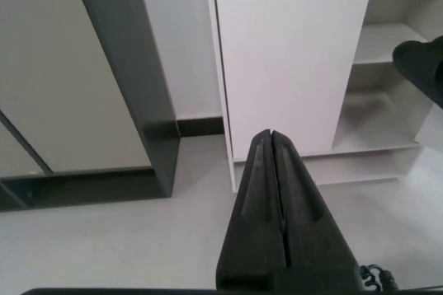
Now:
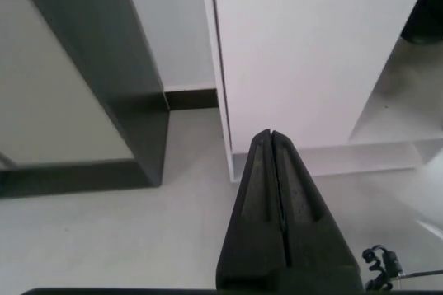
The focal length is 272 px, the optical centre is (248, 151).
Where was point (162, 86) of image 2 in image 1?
[175, 115]
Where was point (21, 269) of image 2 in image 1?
[44, 268]
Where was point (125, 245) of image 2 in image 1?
[138, 248]
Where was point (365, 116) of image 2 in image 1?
[345, 131]
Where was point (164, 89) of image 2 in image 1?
[176, 117]
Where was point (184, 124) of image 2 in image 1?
[192, 148]
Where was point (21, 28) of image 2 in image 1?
[85, 55]
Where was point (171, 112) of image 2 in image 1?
[181, 138]
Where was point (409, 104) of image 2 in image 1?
[383, 121]
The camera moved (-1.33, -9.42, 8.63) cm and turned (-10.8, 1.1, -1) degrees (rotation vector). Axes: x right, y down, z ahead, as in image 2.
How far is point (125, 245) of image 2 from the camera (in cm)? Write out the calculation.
Match in image 1: (138, 248)
Lens distortion: small
Corrected for the turn = (138, 248) rotated by (10.8, -1.1, 1) degrees = (136, 192)
Shift in y = 192 - 245 = -53 px
Pixels from centre = 192 - 151 = 41 px
Depth = (focal length × move down - pixels from centre × move ahead) / shift = (272 × (-9.42) - 41 × 8.63) / (-53) = (-2562.24 - 353.83) / (-53) = -2916.07 / (-53) = 55.0 cm
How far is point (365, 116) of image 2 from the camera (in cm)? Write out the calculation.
Match in image 1: (345, 131)
Lens distortion: small
Corrected for the turn = (345, 131) rotated by (10.8, -1.1, 1) degrees = (343, 80)
Shift in y = 80 - 116 = -36 px
Pixels from centre = 80 - 151 = -71 px
Depth = (focal length × move down - pixels from centre × move ahead) / shift = (272 × (-9.42) - (-71) × 8.63) / (-36) = (-2562.24 - (-612.73)) / (-36) = -1949.51 / (-36) = 54.2 cm
